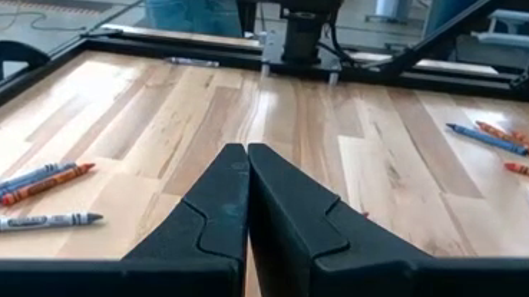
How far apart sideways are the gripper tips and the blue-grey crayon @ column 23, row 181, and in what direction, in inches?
Looks like 6.9 in left.
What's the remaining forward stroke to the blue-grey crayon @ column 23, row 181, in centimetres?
Approx. 26.6 cm.
